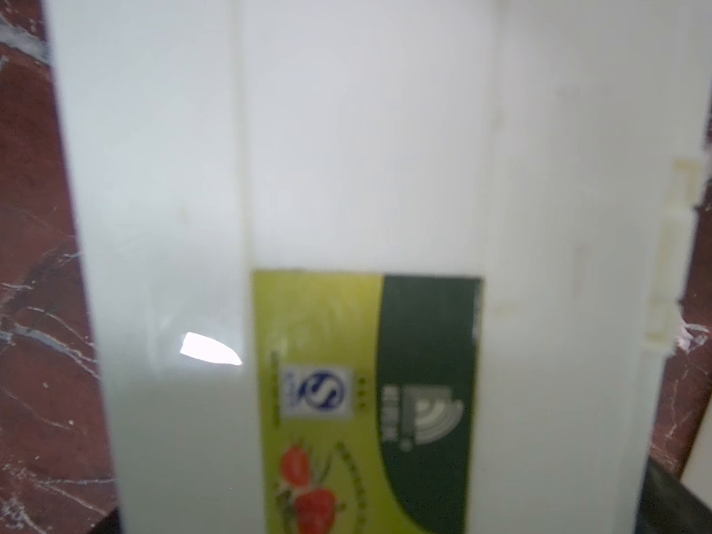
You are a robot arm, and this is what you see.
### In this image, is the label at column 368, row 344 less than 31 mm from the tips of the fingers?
No.

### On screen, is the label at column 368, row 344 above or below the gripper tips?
Above.

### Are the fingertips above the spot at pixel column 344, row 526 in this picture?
Yes.

